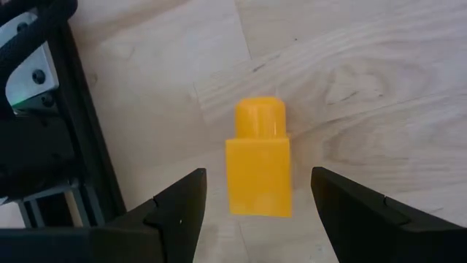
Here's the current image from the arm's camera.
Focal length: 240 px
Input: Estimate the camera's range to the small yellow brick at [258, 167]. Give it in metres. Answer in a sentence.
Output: Measured from the camera, the small yellow brick at [258, 167] is 0.12 m away.
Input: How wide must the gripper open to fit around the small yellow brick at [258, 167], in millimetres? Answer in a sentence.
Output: The small yellow brick at [258, 167] is roughly 33 mm across.
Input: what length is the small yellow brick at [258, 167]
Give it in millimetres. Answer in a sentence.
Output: The physical length of the small yellow brick at [258, 167] comes to roughly 63 mm.
